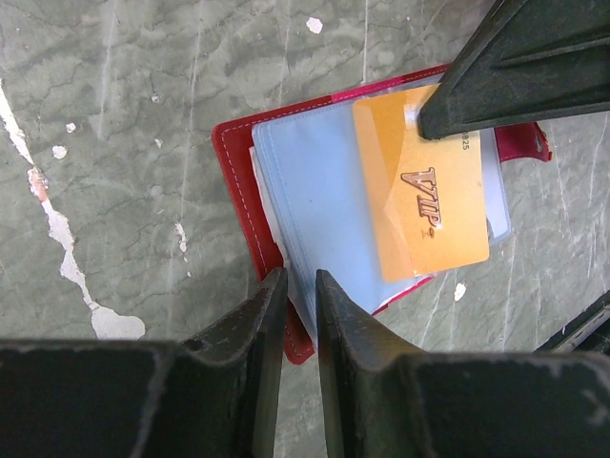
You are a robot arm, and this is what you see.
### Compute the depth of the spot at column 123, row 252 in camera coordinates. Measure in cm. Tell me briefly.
Estimated at 13.0 cm.

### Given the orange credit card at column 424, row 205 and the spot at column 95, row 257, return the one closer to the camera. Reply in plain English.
The spot at column 95, row 257, by the look of it.

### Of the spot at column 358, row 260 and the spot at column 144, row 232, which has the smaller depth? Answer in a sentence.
The spot at column 144, row 232 is nearer the lens.

